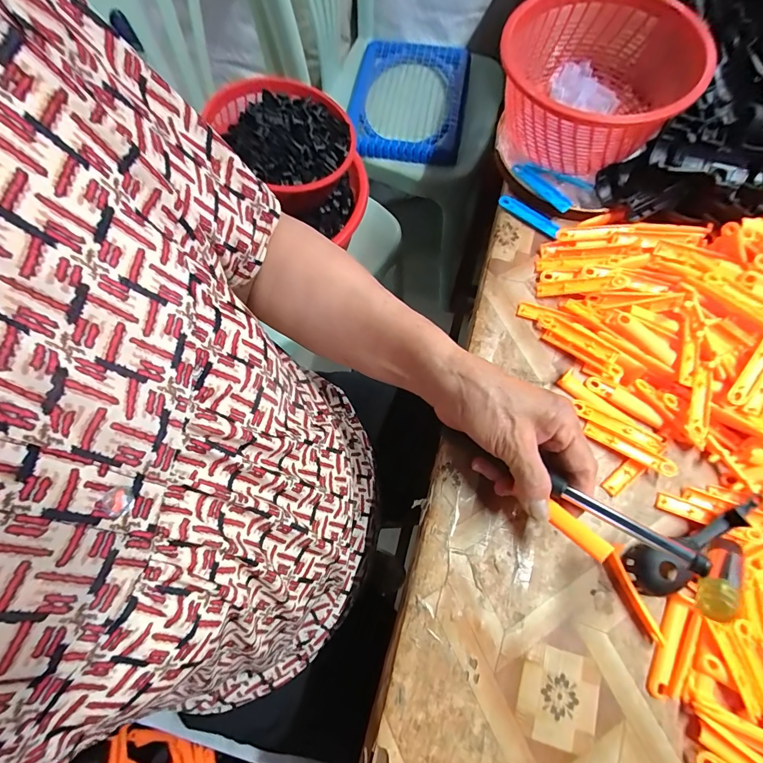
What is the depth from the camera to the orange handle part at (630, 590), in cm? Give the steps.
Edge pixels: (613, 547), (658, 644)
Real size parallel to the image plane: about 8.3 cm
Apparent size = sqrt((658 - 613)^2 + (644 - 547)^2) = 107 px
Focal length: about 370 px
Distance from the camera = focal length * real size / apparent size = 370 * 8.3 / 107 = 28.7 cm
